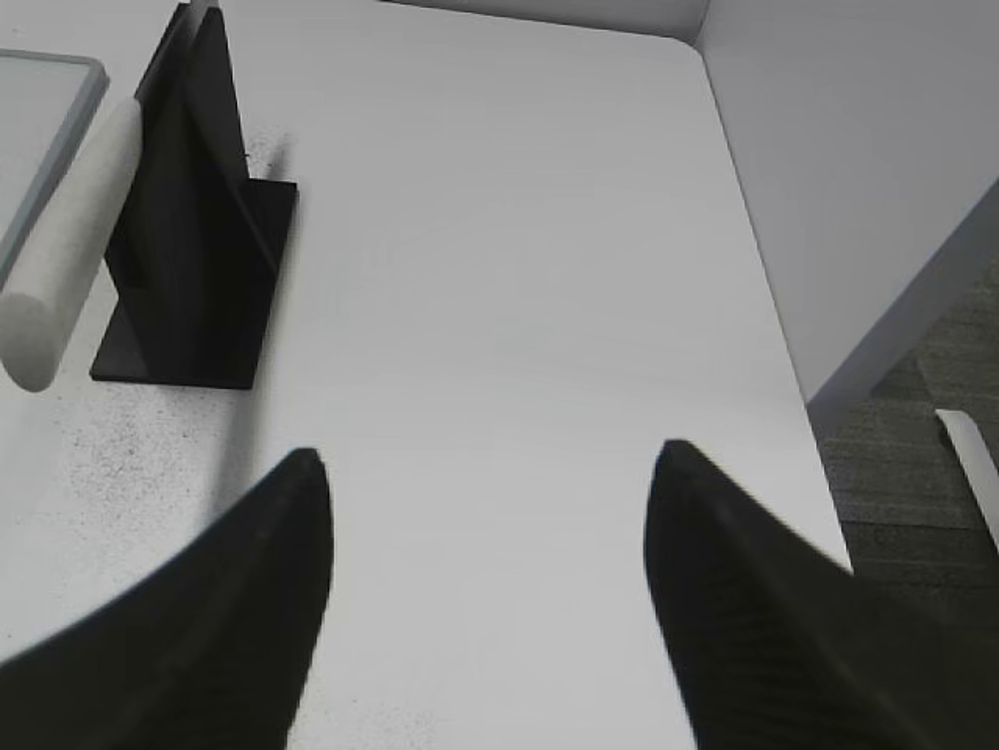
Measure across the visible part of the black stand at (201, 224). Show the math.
Physical size ≈ 17.6 cm
Endpoints: (172, 383), (230, 70)
Size in pixels = √((230 - 172)² + (383 - 70)²) = 318 px
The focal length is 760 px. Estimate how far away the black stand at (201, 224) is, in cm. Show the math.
Depth = focal length × physical size / size in pixels = 760 × 17.6 / 318 = 42.1 cm
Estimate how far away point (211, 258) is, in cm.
40.7
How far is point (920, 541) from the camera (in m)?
1.222
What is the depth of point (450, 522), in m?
0.367
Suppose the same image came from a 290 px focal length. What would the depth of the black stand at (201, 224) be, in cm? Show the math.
Depth = focal length × physical size / size in pixels = 290 × 17.6 / 318 = 16.1 cm
